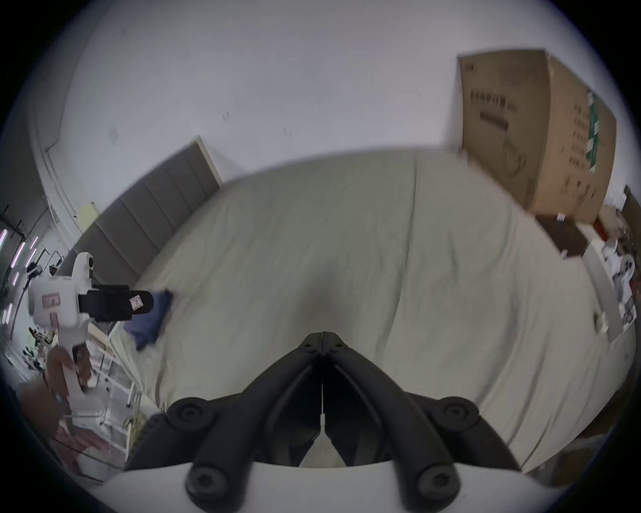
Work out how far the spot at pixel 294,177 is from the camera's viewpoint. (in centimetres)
It's about 81 cm away.
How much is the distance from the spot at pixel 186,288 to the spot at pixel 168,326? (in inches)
5 in or so.
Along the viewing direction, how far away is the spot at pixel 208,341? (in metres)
It's 0.33 m away.
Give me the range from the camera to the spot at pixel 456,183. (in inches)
Depth: 20 in.
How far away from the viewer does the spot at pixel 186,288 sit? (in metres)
Its depth is about 0.47 m.
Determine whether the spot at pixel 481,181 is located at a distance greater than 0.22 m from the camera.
yes
